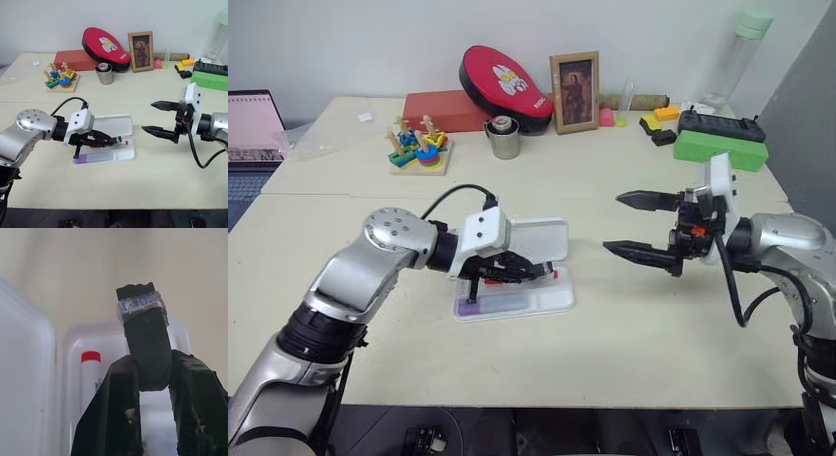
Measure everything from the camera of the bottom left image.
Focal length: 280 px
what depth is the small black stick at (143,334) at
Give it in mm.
89
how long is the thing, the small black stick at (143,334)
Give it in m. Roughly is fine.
0.04
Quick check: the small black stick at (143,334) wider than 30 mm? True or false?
False.
